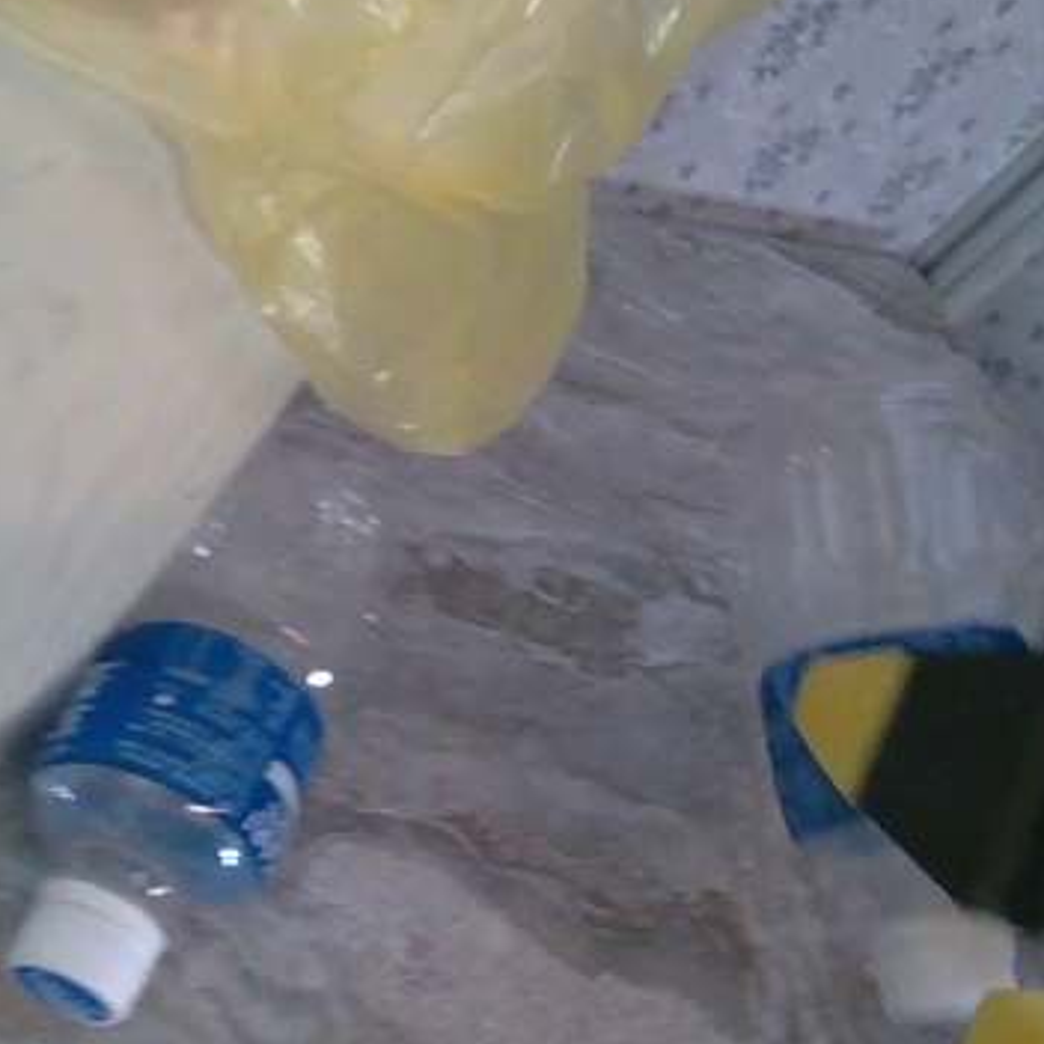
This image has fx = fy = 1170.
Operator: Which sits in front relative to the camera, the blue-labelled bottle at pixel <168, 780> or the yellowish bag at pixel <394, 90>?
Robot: The yellowish bag
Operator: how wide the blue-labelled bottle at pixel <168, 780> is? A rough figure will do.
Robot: Approximately 6 cm
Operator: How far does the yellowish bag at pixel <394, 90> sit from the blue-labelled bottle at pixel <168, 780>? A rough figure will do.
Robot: Approximately 19 cm
